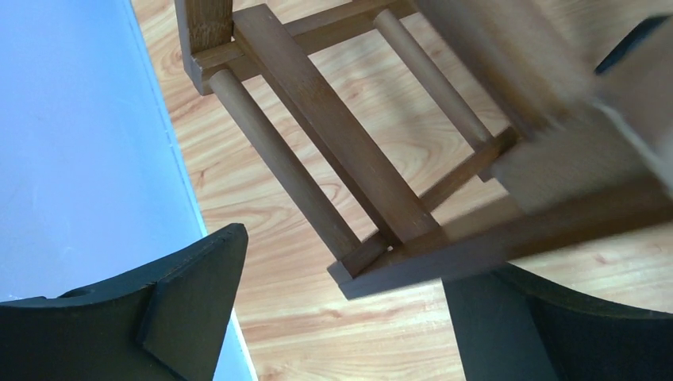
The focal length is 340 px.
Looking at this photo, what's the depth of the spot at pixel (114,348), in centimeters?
about 6.4 centimeters

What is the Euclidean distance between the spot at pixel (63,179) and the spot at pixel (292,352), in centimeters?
about 26.5 centimeters

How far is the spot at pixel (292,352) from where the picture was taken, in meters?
about 0.350 meters

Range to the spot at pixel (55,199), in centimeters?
about 28.4 centimeters

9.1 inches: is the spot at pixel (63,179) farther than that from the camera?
yes

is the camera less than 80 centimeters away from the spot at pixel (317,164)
yes

